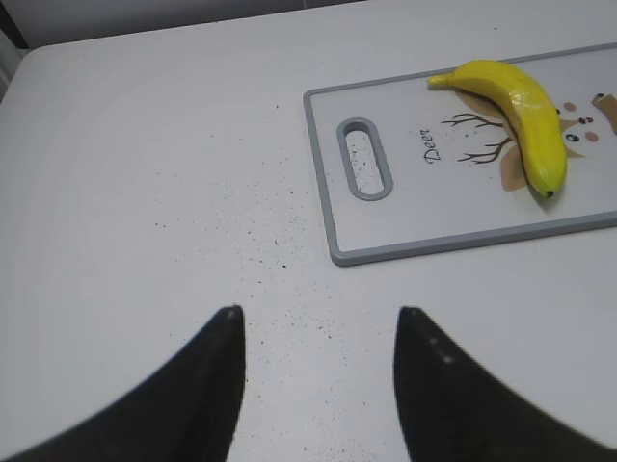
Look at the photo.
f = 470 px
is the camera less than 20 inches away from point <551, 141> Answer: Yes.
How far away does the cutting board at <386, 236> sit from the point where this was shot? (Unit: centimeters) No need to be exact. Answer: Around 41 centimeters.
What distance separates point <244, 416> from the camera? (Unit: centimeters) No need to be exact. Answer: About 33 centimeters from the camera.
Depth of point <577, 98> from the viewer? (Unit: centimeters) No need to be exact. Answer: 49 centimeters, roughly.
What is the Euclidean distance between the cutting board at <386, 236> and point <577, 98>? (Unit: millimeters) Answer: 265 millimeters
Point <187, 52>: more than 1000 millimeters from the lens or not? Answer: No.
